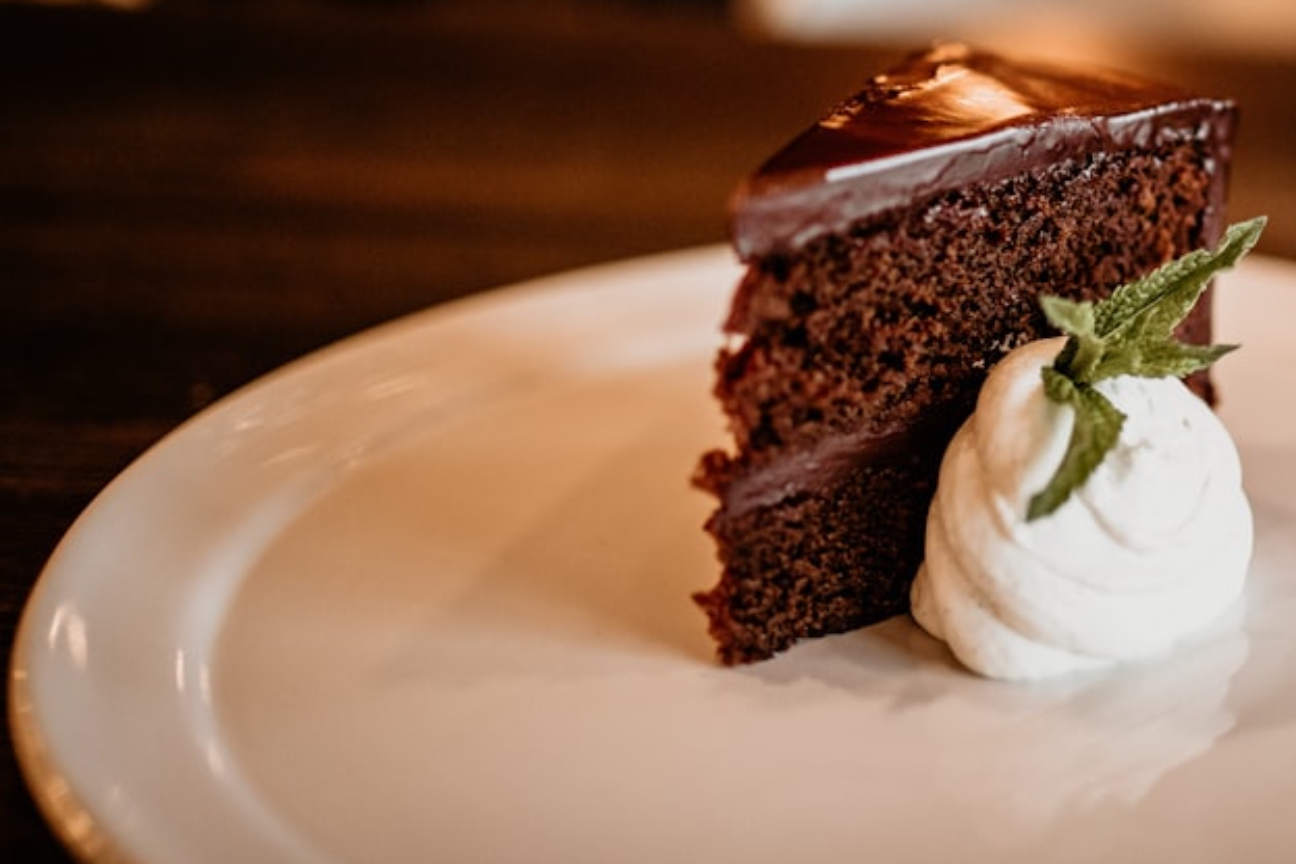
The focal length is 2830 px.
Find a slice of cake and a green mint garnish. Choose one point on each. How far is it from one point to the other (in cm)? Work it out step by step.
Slice of cake: at (921, 308), depth ≈ 52.8 cm
Green mint garnish: at (1126, 352), depth ≈ 50.7 cm
Offset in the image plane ≈ 3.8 cm
Depth offset = 52.8 − 50.7 = 2.1 cm
Straight-line distance = √(offset in the image plane² + depth offset²) = √(3.8² + 2.1²) = 4.3 cm
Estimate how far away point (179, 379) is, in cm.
59.1
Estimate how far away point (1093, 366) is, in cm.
50.5
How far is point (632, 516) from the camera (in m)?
0.546
